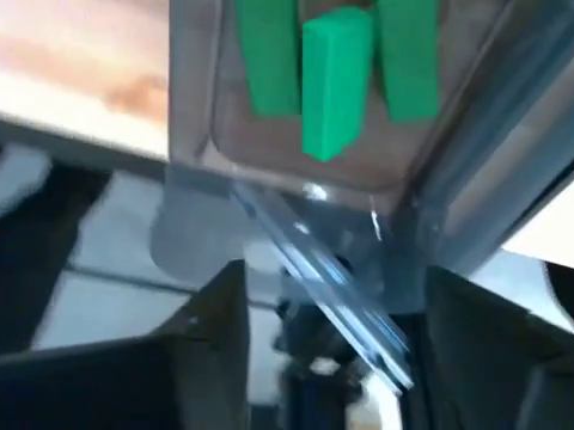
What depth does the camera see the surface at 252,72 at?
19.0 centimetres.

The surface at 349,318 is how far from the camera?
20.7 centimetres.

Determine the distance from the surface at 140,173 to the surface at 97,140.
3.0 centimetres.

